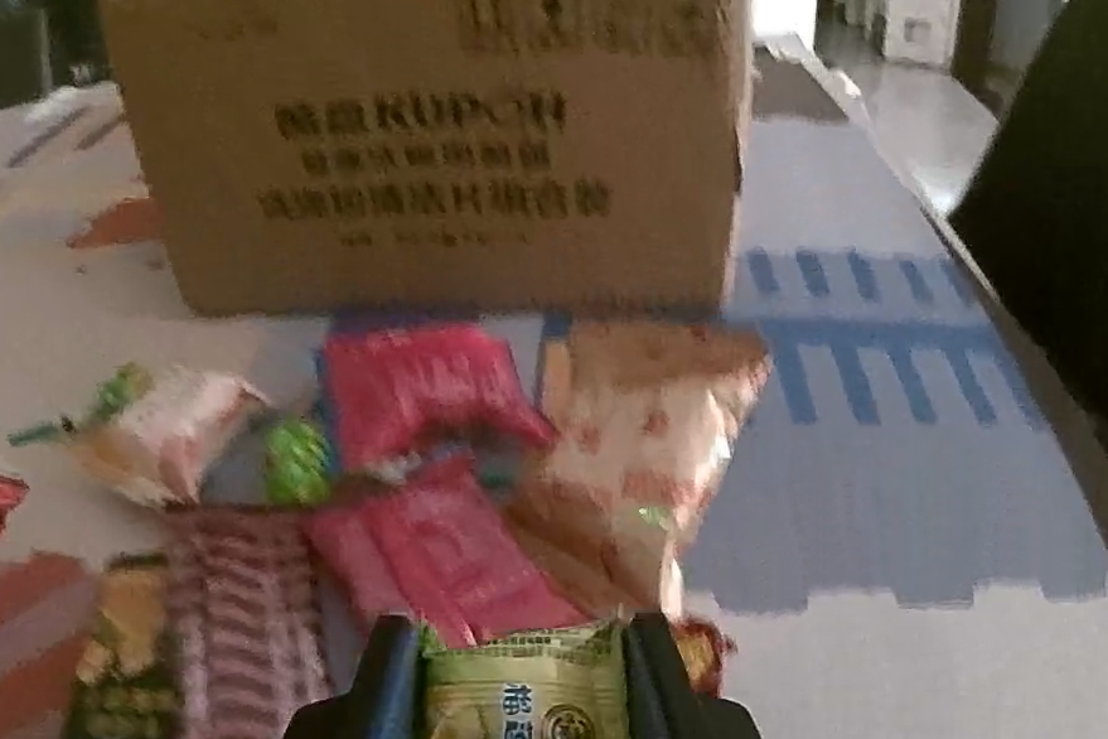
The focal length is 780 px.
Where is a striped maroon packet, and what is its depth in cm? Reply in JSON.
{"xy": [245, 653], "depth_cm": 18.3}
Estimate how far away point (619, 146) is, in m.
0.251
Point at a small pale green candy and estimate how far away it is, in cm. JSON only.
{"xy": [294, 449], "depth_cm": 22.8}
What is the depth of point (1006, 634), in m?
0.183
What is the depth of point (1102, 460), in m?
0.223
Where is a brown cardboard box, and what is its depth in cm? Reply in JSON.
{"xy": [469, 102], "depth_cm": 24.4}
